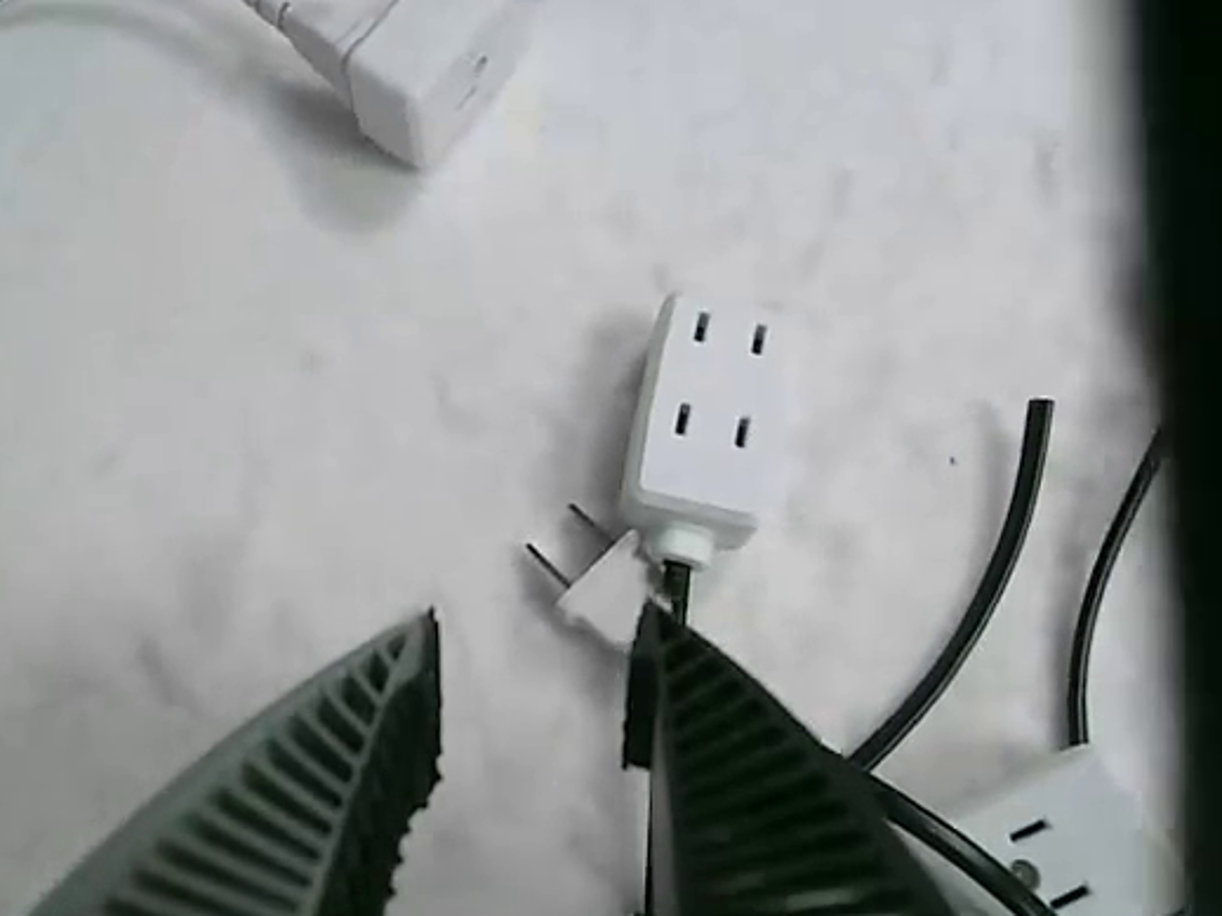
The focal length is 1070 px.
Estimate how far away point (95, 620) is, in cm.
21.0
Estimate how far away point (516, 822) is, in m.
0.197
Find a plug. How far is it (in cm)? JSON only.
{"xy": [707, 427], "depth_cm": 20.3}
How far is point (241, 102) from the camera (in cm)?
22.5
